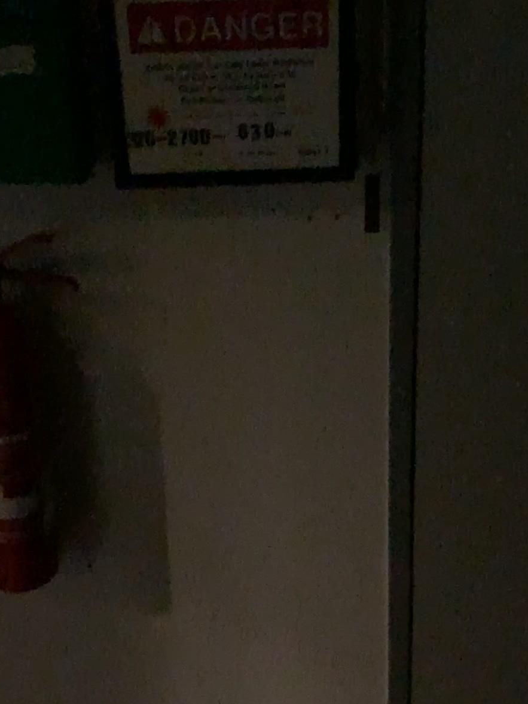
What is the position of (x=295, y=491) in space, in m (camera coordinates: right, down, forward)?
(0.05, 0.21, 1.47)

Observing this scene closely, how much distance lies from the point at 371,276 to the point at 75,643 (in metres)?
0.79

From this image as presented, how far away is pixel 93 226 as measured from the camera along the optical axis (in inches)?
51.5

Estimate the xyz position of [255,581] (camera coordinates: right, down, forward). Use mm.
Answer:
(-14, 365, 1536)

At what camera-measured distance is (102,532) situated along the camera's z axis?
59.1 inches

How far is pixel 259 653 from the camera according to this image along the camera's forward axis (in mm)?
1592

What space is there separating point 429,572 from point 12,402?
2.29ft

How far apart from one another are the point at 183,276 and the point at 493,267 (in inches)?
17.0

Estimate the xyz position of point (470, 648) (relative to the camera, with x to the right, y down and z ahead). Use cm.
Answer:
(34, 48, 157)

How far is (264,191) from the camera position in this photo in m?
1.28

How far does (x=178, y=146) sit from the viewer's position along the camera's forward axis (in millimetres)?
1192

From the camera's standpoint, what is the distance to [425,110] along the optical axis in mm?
1234

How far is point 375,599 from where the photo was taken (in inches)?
60.8

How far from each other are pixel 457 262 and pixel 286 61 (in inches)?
14.6

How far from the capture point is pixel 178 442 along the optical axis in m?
1.44

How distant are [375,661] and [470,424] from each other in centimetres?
46

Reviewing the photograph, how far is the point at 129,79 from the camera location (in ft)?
3.80
